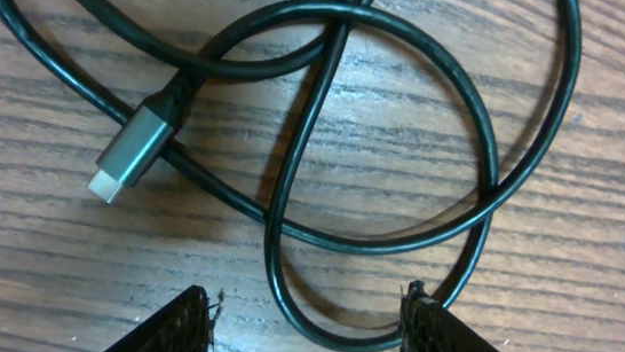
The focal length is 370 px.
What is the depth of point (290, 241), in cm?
12.2
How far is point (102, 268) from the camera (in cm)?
11.3
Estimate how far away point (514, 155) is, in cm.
13.1
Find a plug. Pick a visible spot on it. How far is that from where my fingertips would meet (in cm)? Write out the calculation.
Where the fingertips would meet: pixel (307, 308), depth ≈ 9.5 cm
Plug: pixel (128, 157), depth ≈ 9.7 cm
Ahead = object depth - fingertip depth = 9.7 - 9.5 = 0.2 cm
Right of the fingertips ≈ -4.7 cm
Down from the fingertips ≈ -3.9 cm
Total distance = sqrt(ahead^2 + right^2 + down^2) = sqrt(0.2^2 + (-4.7)^2 + (-3.9)^2) = 6.1 cm
